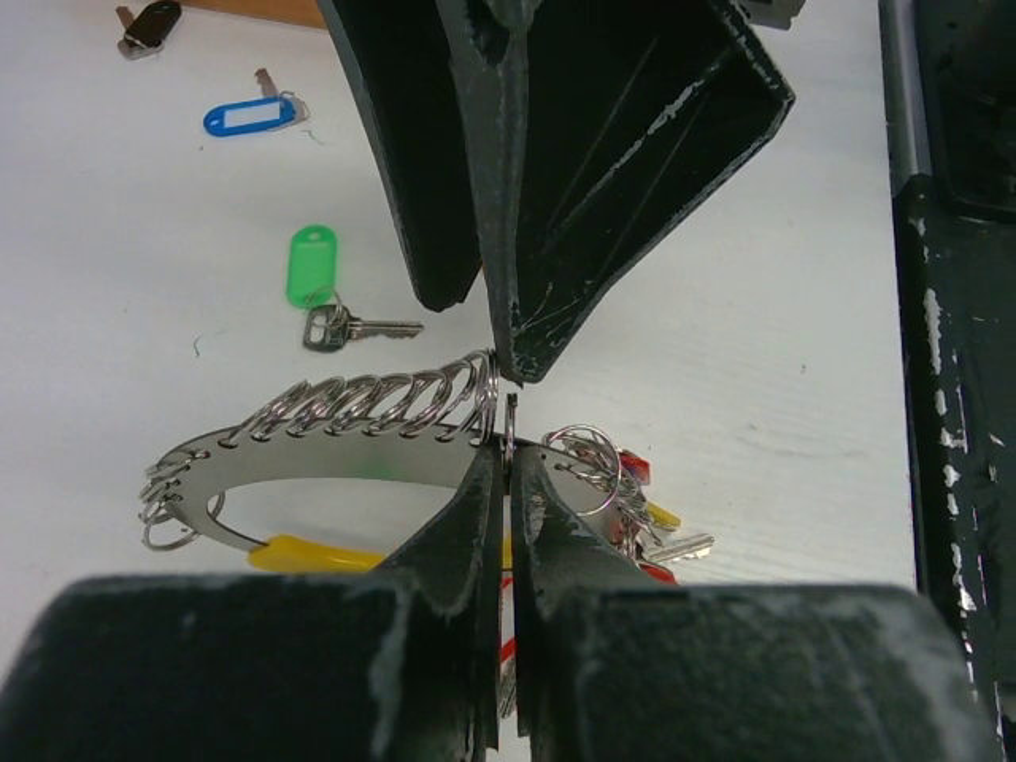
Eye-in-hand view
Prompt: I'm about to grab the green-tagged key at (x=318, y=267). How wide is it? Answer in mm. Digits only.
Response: 23

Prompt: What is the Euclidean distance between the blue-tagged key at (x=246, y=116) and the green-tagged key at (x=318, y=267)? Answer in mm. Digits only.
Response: 116

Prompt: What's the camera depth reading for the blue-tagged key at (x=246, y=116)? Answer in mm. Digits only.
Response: 334

